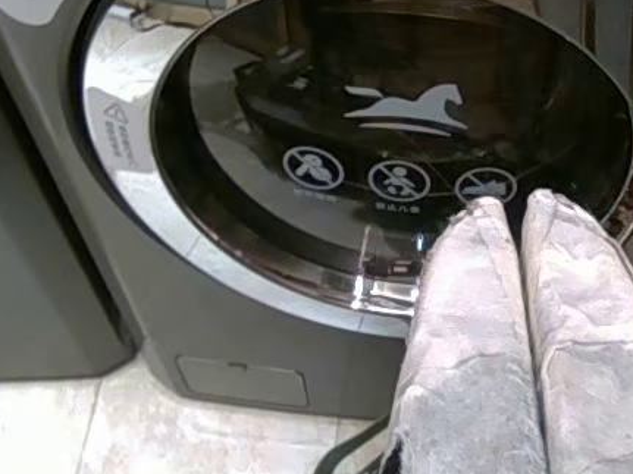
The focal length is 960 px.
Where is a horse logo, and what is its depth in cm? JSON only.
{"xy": [425, 113], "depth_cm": 74.6}
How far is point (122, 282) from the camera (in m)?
1.022
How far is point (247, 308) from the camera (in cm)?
103.1
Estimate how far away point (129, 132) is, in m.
0.784
